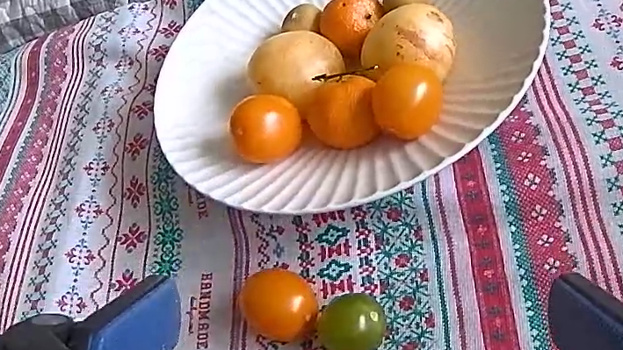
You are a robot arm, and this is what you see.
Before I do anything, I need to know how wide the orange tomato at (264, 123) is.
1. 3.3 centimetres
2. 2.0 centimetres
1
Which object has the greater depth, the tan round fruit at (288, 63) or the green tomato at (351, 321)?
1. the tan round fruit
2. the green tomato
1
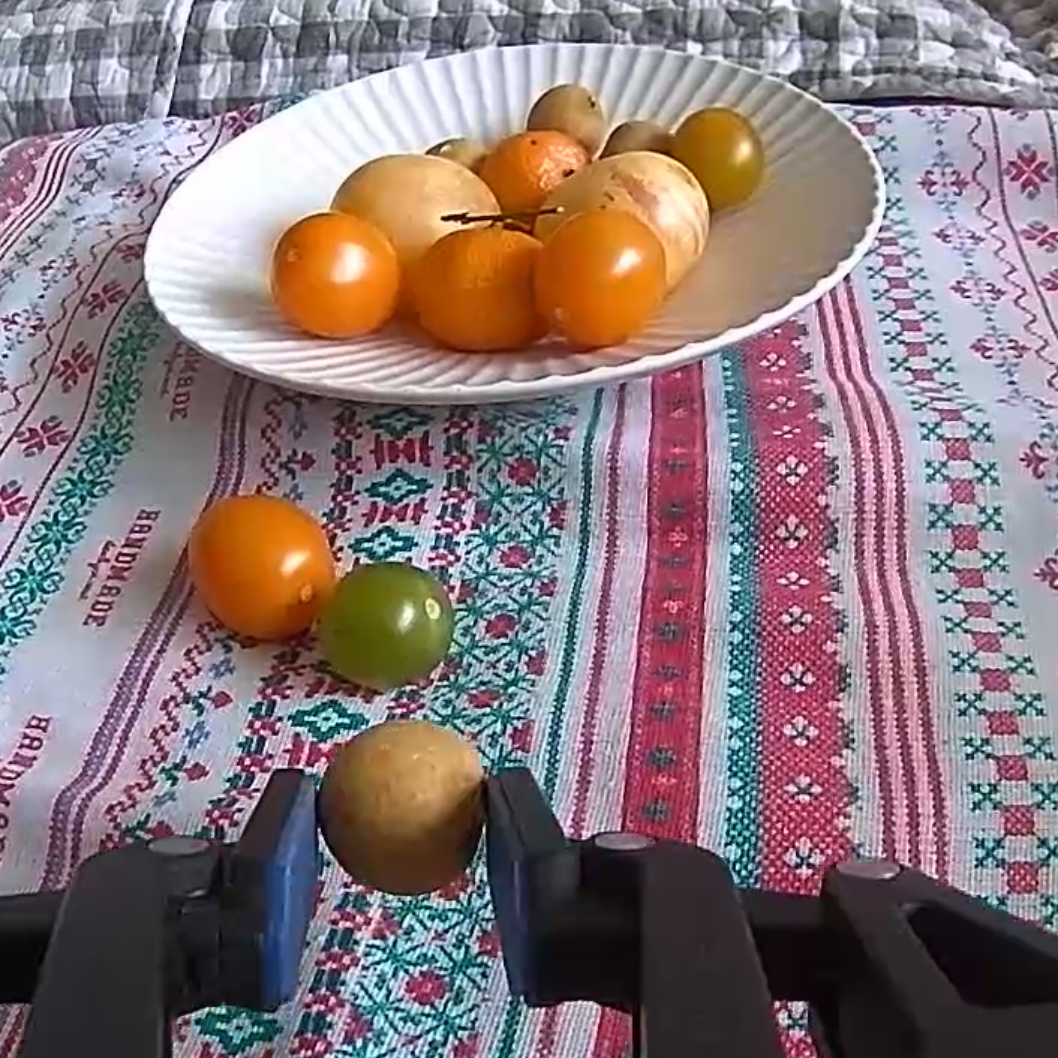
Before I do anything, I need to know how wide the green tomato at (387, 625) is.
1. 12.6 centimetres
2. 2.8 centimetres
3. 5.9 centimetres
2
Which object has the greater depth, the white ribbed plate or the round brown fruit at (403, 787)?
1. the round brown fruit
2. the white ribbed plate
2
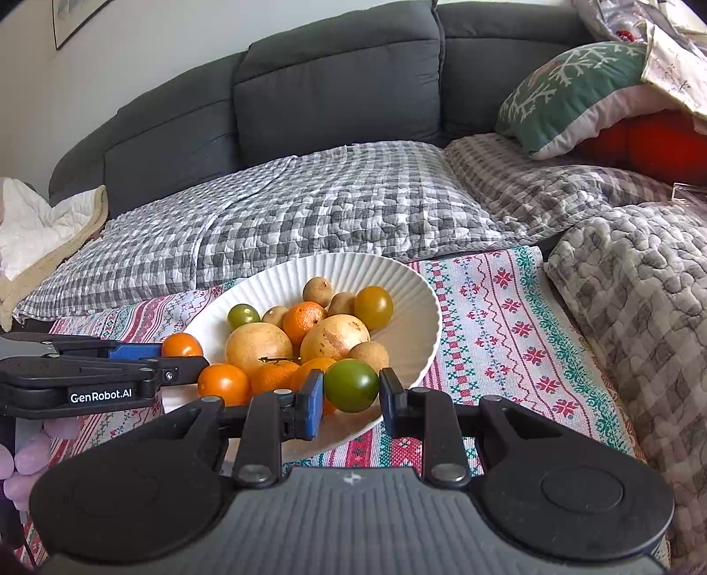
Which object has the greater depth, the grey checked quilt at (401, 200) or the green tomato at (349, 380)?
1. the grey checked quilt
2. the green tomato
1
